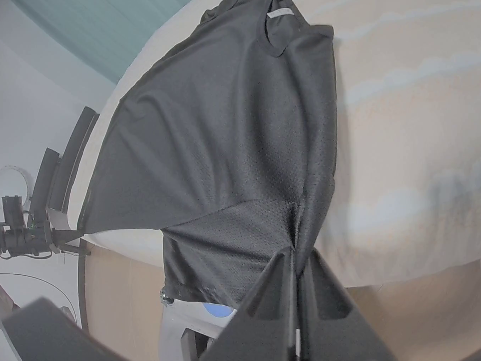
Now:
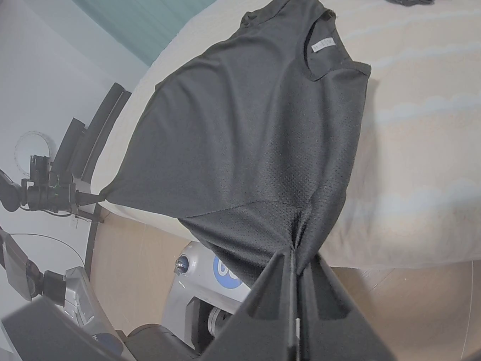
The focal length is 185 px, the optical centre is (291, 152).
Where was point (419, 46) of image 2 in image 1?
[399, 10]
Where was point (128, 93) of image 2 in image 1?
[98, 115]
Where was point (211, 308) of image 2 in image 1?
[207, 339]
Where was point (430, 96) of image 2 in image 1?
[425, 57]
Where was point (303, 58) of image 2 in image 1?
[265, 36]
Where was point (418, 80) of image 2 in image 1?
[406, 42]
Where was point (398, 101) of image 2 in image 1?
[388, 67]
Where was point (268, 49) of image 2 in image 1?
[226, 39]
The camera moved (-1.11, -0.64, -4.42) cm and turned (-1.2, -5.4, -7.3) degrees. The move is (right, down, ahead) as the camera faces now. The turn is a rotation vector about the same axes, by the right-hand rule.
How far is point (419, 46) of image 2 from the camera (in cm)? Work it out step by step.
Same point in image 1: (399, 10)
Lens distortion: too large to triangulate
Depth ≈ 16.9 cm
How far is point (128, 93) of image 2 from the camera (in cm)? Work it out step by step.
Same point in image 1: (98, 115)
Lens distortion: too large to triangulate
Depth ≈ 177.2 cm
